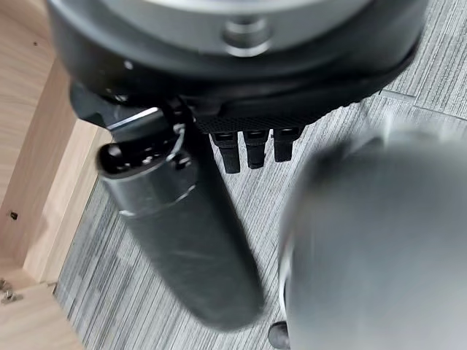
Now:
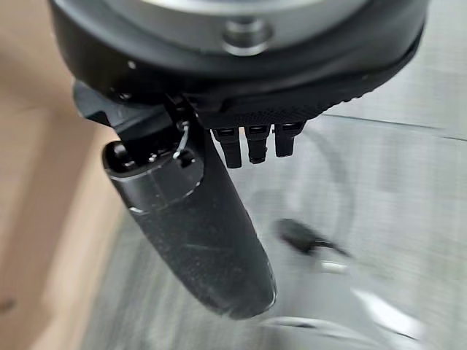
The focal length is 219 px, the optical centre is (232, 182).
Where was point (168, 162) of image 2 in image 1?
on the gripper
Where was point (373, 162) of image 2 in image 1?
[346, 129]
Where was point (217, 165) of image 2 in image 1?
on the gripper
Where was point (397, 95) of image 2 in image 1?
hidden
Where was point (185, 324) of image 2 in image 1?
hidden
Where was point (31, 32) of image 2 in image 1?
out of view
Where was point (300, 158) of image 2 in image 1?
hidden
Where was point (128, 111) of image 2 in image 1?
on the gripper
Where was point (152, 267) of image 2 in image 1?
hidden
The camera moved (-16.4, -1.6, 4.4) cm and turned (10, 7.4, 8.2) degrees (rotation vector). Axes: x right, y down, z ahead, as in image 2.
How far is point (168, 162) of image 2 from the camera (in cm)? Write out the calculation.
Match in image 1: it moves with the camera, so can't triangulate
Depth by eye ≈ 6.1 cm
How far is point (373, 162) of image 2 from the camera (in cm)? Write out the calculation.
Match in image 1: (346, 129)
Lens distortion: small
Corrected for the turn = (346, 129) rotated by (-10, -7.4, -8.2) degrees = (304, 157)
Parallax in x = 304 - 373 = -69 px
Pixels from centre = 304 - 232 = 72 px
Depth = (focal length × move right - pixels from centre × move ahead) / parallax = (219 × (-16.4) - 72 × 4.4) / (-69) = (-3591.6 - 316.8) / (-69) = -3908.4 / (-69) = 56.6 cm
